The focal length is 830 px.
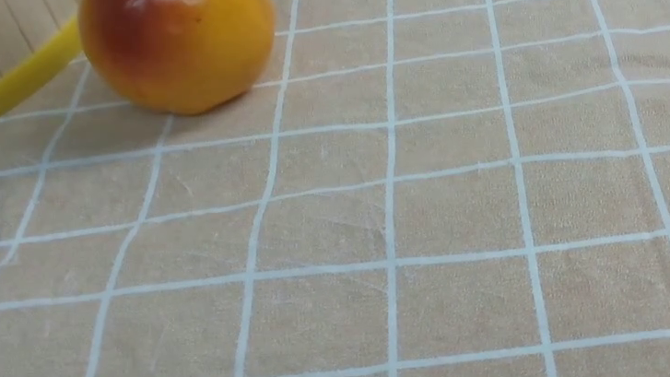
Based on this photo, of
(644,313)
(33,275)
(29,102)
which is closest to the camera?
(644,313)

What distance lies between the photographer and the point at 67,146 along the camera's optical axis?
1.265 ft

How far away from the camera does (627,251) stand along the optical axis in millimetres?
277

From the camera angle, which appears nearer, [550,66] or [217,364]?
[217,364]

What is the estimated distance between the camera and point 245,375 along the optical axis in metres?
0.280

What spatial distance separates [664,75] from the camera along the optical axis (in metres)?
0.334

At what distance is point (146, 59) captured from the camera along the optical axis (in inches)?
13.52

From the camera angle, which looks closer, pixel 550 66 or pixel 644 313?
pixel 644 313

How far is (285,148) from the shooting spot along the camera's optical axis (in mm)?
354

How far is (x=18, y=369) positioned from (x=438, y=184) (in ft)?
0.520

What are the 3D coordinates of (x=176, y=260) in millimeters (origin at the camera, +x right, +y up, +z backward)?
(-58, -27, -323)

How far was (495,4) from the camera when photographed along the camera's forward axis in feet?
1.300

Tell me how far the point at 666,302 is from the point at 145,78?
0.220 metres

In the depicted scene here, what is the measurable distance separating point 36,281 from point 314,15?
0.181 metres

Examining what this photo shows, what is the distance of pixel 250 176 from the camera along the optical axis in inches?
13.67

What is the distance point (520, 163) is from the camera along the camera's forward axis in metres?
0.318

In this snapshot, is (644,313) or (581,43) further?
(581,43)

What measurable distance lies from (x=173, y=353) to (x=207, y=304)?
0.068ft

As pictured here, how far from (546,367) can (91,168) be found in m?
0.214

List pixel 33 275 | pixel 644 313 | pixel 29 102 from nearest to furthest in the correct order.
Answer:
pixel 644 313 → pixel 33 275 → pixel 29 102

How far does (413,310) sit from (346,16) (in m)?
0.186

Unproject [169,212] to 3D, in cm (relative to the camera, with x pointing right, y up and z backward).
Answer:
(-6.4, -0.9, -34.2)

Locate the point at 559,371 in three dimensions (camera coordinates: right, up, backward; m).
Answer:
(0.069, -0.056, -0.252)
